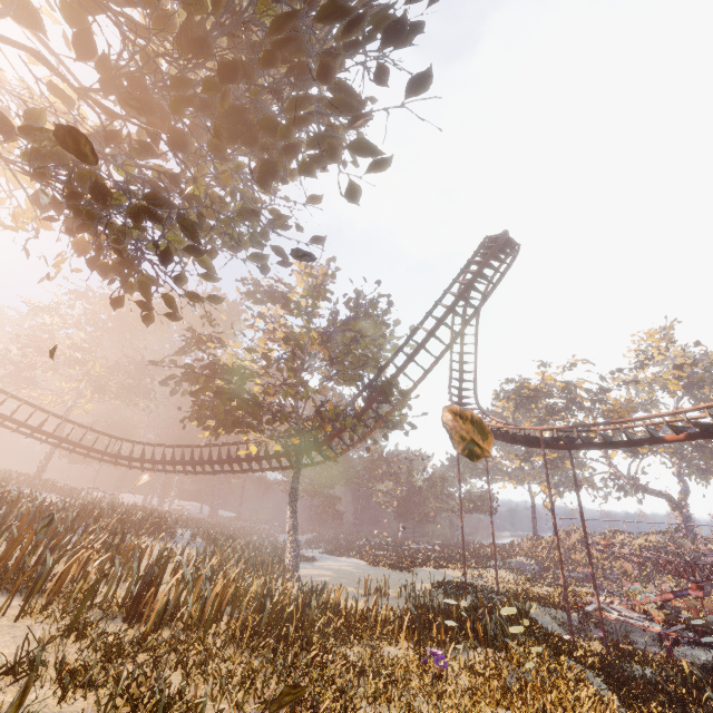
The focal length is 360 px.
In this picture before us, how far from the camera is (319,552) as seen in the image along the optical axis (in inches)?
1526

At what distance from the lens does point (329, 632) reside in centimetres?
1093

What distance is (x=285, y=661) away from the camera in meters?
7.14

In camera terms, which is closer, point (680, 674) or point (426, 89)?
point (426, 89)

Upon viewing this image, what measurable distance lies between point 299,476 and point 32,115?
2084cm

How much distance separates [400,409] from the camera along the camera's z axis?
21984mm

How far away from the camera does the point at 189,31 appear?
4266 mm

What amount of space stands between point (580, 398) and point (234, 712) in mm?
51494

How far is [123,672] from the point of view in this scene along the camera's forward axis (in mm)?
4801

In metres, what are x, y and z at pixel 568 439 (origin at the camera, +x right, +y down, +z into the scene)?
(10.94, 4.28, 18.38)

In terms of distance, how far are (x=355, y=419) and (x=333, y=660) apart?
12336 mm

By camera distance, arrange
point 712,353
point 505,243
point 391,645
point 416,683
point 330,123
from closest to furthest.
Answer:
point 330,123
point 416,683
point 391,645
point 505,243
point 712,353

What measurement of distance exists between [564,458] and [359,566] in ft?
110

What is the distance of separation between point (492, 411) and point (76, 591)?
3096 inches

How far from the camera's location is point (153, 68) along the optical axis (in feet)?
15.1

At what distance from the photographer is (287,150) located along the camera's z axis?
4.99 metres

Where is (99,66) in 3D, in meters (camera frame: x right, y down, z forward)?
(-3.02, -3.42, 4.20)

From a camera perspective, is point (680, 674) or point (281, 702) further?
point (680, 674)

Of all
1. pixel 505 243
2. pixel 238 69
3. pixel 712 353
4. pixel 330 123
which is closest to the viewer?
pixel 238 69

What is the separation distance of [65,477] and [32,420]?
12189mm

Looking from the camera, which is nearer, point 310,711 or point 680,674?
point 310,711

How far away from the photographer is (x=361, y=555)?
37781 mm

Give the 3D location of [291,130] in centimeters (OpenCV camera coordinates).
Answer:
(-89, -308, 488)
